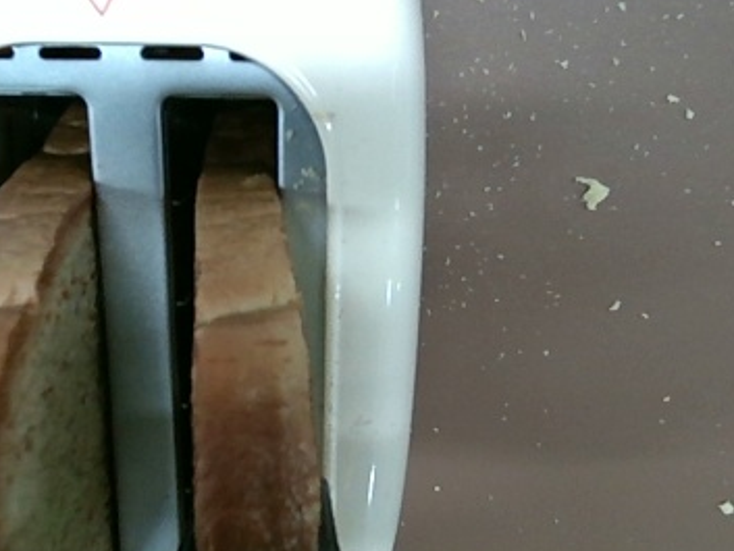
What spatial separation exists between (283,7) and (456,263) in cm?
20.3

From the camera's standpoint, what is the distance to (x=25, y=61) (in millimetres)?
163

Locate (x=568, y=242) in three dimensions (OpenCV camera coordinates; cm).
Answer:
(8.4, -1.5, 34.5)

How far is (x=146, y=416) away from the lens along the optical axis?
194 mm

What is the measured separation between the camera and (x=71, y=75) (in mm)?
165

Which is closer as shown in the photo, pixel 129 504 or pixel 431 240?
pixel 129 504

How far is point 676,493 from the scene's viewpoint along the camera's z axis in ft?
1.273

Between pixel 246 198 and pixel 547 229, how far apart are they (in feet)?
0.669

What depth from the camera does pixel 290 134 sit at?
16.9 centimetres

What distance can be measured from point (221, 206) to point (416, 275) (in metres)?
0.052

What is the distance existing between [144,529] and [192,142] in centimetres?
9.8

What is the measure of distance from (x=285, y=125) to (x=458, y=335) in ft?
0.678

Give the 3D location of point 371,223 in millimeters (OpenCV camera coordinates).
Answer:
(1, -12, 176)

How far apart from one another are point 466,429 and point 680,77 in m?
0.176

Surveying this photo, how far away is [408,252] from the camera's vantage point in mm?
184

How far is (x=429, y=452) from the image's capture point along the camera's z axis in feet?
1.243

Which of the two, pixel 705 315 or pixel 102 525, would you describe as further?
pixel 705 315

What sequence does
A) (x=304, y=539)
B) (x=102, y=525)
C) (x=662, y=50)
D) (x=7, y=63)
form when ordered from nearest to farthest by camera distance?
(x=304, y=539), (x=7, y=63), (x=102, y=525), (x=662, y=50)

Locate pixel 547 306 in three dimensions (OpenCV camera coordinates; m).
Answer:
(0.077, 0.013, 0.355)

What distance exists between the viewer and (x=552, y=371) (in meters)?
0.366

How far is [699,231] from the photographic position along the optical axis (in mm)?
345

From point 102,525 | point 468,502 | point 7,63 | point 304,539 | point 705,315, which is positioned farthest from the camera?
point 468,502

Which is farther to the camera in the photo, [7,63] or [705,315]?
[705,315]
